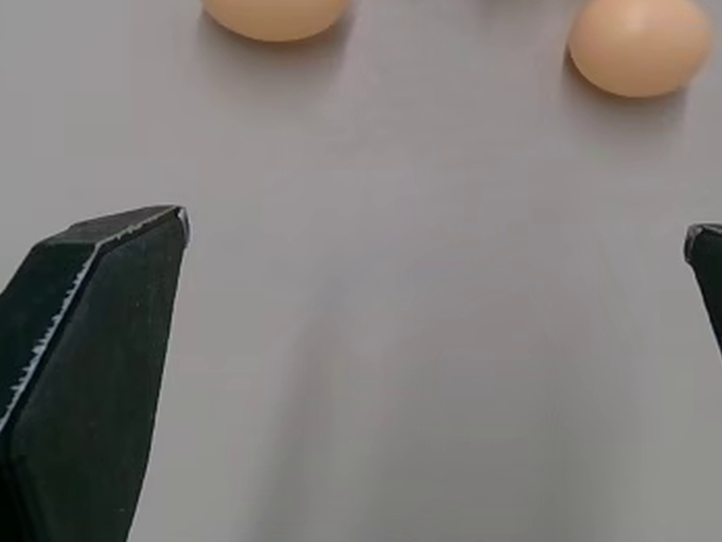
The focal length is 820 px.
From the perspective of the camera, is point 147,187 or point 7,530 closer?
point 7,530

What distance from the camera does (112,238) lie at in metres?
0.080

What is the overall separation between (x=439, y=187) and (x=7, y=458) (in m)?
0.212

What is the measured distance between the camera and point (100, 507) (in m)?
0.075

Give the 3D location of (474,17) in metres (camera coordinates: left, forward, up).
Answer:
(-0.040, 0.277, 0.089)

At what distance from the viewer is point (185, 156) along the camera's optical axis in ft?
0.827

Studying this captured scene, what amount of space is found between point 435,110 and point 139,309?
0.640 ft

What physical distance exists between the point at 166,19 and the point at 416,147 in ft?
0.300

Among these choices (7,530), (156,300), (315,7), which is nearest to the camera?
(7,530)

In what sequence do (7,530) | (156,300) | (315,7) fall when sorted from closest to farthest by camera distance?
(7,530) → (156,300) → (315,7)

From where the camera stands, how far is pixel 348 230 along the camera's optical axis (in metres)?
0.253

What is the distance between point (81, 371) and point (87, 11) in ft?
0.717

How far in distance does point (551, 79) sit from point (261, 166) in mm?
105

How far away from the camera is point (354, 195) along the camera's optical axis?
25.6cm

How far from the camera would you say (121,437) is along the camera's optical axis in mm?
80

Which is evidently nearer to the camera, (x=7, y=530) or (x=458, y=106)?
(x=7, y=530)

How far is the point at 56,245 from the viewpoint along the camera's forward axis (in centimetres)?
7.7

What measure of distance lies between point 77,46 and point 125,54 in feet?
0.049

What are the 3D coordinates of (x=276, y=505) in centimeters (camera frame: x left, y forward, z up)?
(2.3, 23.4, -6.5)

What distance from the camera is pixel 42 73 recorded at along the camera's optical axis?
252 millimetres

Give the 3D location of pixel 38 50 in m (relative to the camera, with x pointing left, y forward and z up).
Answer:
(0.102, 0.253, 0.070)

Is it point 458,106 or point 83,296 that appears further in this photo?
point 458,106

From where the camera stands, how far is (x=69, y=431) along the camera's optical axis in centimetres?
6.8
